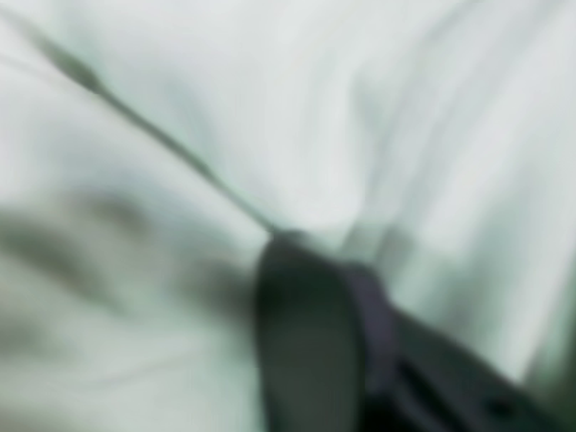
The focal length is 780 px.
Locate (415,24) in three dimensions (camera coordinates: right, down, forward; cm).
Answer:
(1.9, -3.0, 14.3)

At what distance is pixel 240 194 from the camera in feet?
0.458

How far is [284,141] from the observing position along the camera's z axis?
0.139 metres

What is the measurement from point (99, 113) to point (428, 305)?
66 millimetres

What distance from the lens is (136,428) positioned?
13.0cm

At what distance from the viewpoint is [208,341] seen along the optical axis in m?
0.138

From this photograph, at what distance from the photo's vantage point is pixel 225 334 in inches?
5.45

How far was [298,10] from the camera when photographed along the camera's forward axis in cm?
14.2

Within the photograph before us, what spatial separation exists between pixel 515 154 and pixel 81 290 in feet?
0.242

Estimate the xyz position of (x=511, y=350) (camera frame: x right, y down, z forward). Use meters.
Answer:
(0.034, 0.022, 0.132)

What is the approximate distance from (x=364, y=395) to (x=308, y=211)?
0.058 meters

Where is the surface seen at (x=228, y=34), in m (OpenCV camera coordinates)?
(-0.011, -0.031, 0.141)

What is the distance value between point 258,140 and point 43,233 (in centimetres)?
4.1

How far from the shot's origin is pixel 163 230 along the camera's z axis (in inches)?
5.46

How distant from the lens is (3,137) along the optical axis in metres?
0.141

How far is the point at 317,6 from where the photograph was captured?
14.2cm
